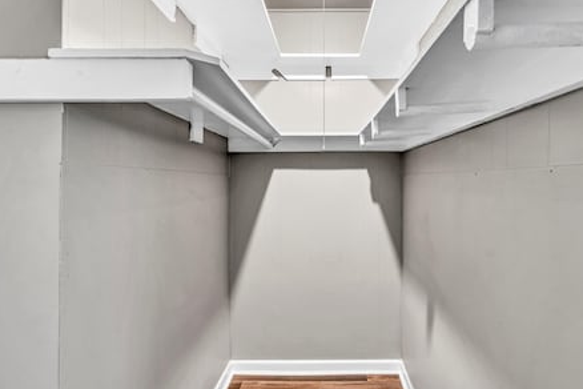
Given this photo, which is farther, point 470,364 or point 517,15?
point 470,364

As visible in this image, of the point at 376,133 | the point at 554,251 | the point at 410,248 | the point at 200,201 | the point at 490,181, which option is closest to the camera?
the point at 554,251

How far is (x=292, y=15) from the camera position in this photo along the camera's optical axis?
2811 mm

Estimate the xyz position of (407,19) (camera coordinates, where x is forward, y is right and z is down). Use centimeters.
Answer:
(184, 51, -76)

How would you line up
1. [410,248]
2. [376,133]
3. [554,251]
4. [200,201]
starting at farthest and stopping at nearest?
[410,248]
[200,201]
[376,133]
[554,251]

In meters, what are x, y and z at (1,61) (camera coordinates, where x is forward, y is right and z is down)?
(1.02, -0.64, -0.30)

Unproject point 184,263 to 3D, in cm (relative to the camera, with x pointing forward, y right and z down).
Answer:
(201, -47, 30)

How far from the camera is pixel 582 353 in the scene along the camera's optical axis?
0.89 m

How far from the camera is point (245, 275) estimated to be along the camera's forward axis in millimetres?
3074

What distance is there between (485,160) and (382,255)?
1.66 meters

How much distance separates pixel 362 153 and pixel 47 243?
2225 millimetres

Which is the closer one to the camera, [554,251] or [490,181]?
[554,251]

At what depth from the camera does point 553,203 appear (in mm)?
1010

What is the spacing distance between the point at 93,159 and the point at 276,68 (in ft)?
5.47

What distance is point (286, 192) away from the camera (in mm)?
3031

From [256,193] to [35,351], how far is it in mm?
2025

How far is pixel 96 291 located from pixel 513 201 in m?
1.18

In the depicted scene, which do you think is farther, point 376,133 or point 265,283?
point 265,283

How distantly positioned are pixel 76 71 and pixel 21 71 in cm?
12

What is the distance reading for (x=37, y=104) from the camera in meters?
1.05

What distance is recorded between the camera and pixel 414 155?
255 cm

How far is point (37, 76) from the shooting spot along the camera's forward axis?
1.02 metres

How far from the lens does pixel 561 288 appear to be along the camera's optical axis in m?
0.98
